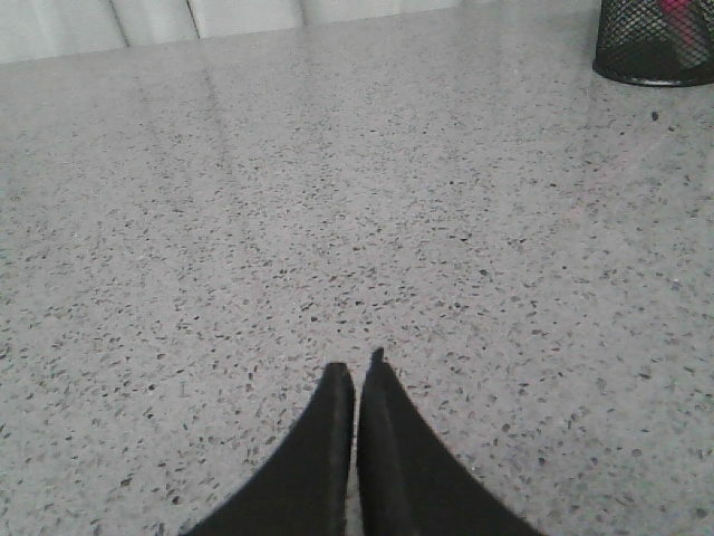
Query: Distance from camera: which is greater, the surface at x=158, y=453 or the surface at x=193, y=228?
Result: That's the surface at x=193, y=228.
Query: Which of the two, the surface at x=555, y=255 or the surface at x=367, y=377, is further from the camera?
Result: The surface at x=555, y=255 lies farther out.
Query: Relative to the camera, is the surface at x=450, y=173 farther off than the surface at x=501, y=274?
Result: Yes.
Query: How far is the surface at x=501, y=274 to the surface at x=193, y=228? (Unit: meters)
Result: Around 0.144 metres, point to point.
Query: Length of the straight line joining the surface at x=555, y=255 and the surface at x=450, y=173? (Unit: meters)
Result: I get 0.079 metres.
Query: What depth would a depth sensor at the camera report for the surface at x=165, y=44? (Unit: meters)
Result: 0.552 metres, roughly.
Query: Between the surface at x=158, y=453 and the surface at x=367, y=377, what's the distance? (Unit: meters)
Result: About 0.091 metres.
